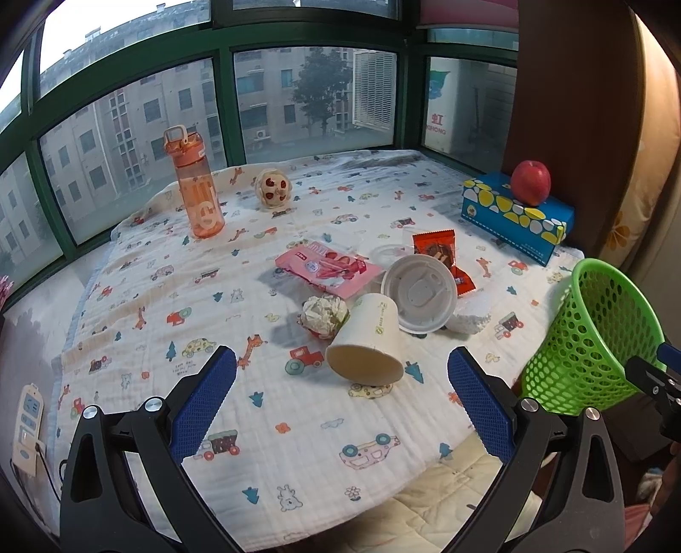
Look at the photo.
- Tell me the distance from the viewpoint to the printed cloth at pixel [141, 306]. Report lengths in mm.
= 343
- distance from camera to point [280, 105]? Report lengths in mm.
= 629
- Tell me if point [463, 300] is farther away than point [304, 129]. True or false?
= False
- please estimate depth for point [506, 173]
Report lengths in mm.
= 517
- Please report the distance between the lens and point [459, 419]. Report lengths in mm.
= 216
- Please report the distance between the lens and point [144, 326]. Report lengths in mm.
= 314
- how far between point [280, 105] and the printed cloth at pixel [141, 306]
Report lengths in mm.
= 634
